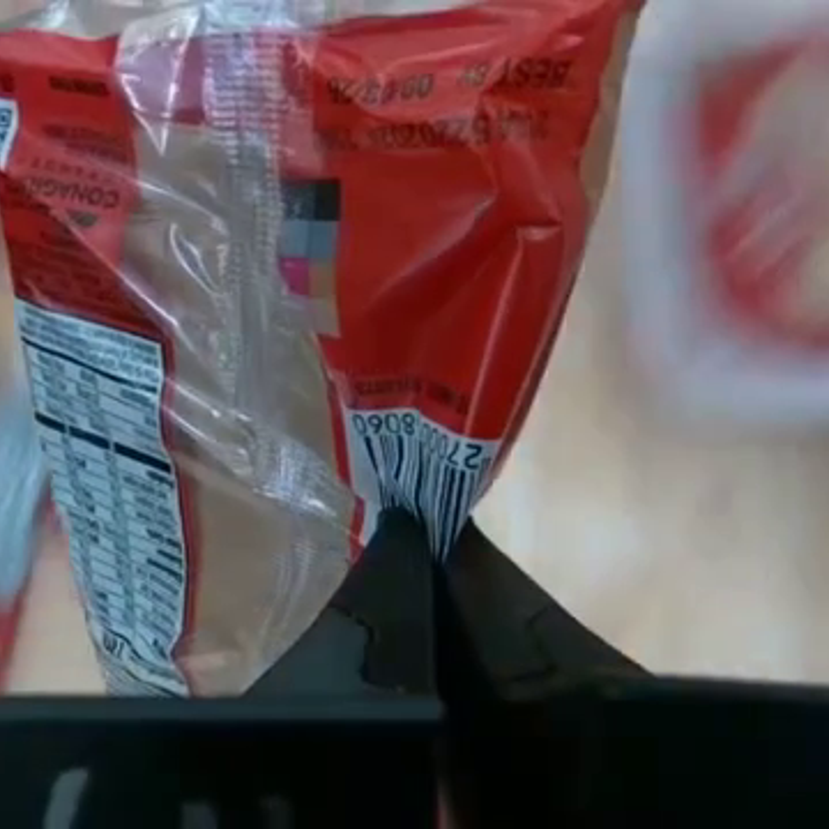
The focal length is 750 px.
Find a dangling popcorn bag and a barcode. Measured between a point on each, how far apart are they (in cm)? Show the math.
Dangling popcorn bag: at (298, 173), depth ≈ 11.1 cm
Barcode: at (415, 464), depth ≈ 10.3 cm
Difference in the image plane ≈ 4.6 cm
Depth difference = 11.1 − 10.3 = 0.8 cm
Straight-line distance = √(difference in the image plane² + depth difference²) = √(4.6² + 0.8²) = 4.7 cm
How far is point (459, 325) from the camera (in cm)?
10.0
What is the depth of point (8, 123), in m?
0.12
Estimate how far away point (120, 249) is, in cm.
12.6
